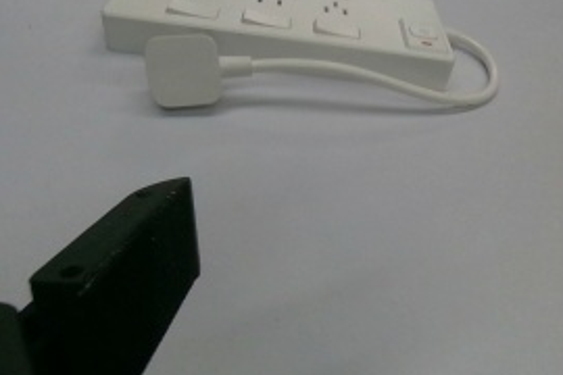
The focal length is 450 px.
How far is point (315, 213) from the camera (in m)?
0.21
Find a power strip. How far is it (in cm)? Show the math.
Position in the image: (270, 15)
Edges: (110, 0), (450, 42)
Span in the image = sqrt((450 - 110)^2 + (42 - 0)^2) = 343 px
Actual span ≈ 21.2 cm
Depth = focal length * actual span / span in the image = 450 * 21.2 / 343 = 27.8 cm
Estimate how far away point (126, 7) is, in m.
0.26
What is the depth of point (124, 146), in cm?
22.2
